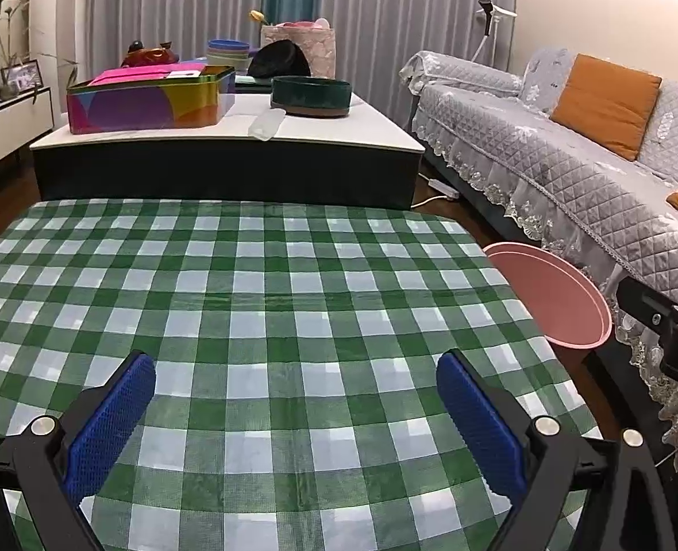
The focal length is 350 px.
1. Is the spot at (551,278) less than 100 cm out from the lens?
yes
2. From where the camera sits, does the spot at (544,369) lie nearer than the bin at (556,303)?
yes
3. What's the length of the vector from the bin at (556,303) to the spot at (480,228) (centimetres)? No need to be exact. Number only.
71
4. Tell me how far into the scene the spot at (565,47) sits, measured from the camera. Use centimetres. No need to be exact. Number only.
140
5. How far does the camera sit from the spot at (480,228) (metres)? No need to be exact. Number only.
1.22
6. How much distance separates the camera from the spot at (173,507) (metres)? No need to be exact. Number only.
0.16
